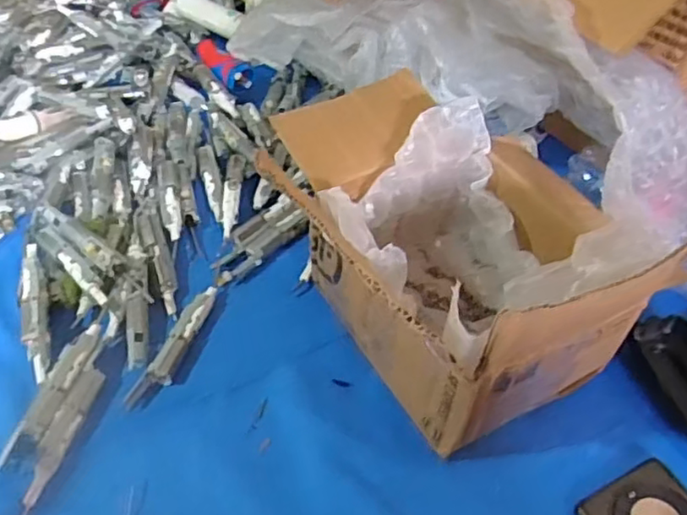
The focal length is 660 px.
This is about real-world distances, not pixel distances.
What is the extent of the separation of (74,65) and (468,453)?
60.4 cm

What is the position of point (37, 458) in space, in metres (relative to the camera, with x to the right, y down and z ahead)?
(-0.217, 0.142, 0.453)

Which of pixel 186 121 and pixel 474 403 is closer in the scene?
pixel 474 403

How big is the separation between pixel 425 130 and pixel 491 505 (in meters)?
0.281

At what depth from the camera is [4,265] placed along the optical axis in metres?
0.580

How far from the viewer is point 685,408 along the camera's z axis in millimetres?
497

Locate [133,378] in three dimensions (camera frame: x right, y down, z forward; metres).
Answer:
(-0.161, 0.093, 0.497)

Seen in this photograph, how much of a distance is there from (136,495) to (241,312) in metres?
0.166

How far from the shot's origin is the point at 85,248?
21.38 inches

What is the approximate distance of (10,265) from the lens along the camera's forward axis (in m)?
0.581

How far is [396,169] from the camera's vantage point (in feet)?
1.689

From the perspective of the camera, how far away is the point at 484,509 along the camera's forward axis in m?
0.438

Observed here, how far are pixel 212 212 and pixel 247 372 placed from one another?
18.7 centimetres

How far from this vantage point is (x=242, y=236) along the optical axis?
0.592 meters

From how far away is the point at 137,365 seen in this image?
0.498 metres

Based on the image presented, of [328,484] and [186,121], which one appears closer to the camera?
[328,484]

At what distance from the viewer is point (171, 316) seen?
54.3cm

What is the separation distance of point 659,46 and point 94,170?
50.4cm

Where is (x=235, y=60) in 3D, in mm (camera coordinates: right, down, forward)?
(-123, -224, 739)

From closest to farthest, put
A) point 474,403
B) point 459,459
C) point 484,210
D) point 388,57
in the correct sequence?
1. point 474,403
2. point 459,459
3. point 484,210
4. point 388,57

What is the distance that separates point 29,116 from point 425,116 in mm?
408

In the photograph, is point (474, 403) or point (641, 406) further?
point (641, 406)

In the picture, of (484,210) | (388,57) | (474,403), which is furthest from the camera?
(388,57)
